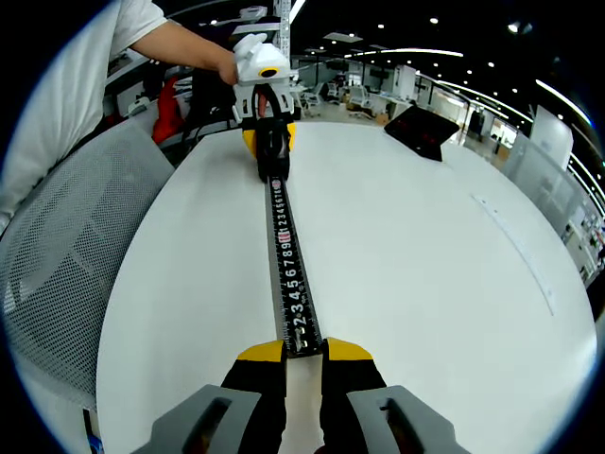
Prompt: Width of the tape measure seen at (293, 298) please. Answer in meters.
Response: 0.028 meters

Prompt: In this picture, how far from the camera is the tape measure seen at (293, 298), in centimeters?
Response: 13.7 centimeters

